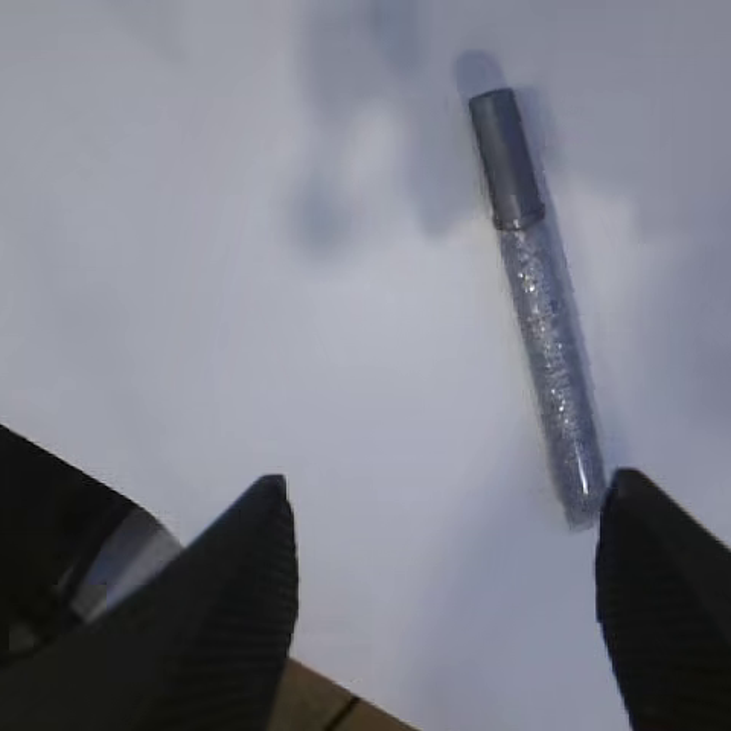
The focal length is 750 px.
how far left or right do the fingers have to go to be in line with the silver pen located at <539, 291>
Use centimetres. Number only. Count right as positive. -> +2.7
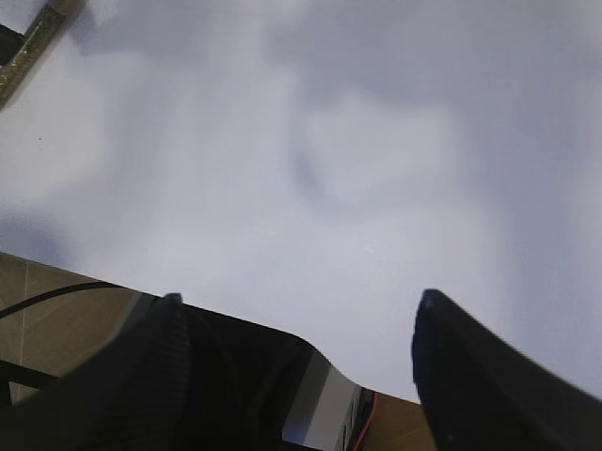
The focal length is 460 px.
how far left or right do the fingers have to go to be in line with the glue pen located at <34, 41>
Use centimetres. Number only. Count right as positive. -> -17.8
